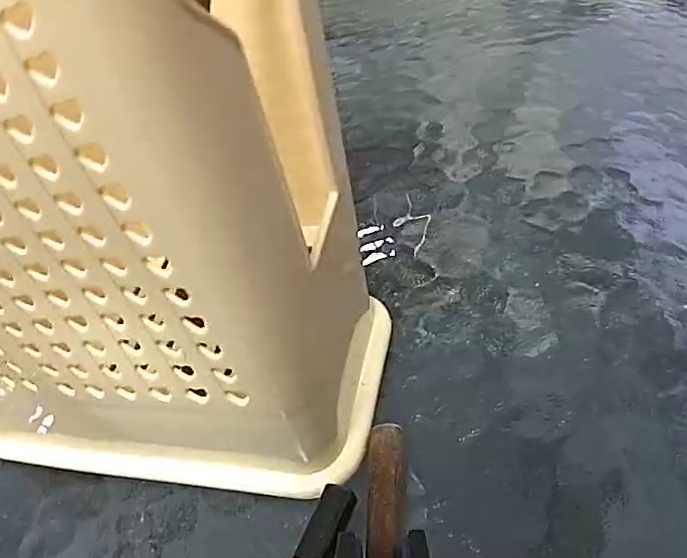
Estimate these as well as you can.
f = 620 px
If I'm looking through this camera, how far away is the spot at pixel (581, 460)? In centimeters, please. 13.4cm
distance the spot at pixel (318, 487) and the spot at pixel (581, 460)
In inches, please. 2.5in
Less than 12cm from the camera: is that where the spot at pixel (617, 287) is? nope
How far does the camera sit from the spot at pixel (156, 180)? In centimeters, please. 7.9cm
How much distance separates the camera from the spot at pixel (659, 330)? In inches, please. 6.1in
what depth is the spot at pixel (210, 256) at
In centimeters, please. 9.0cm
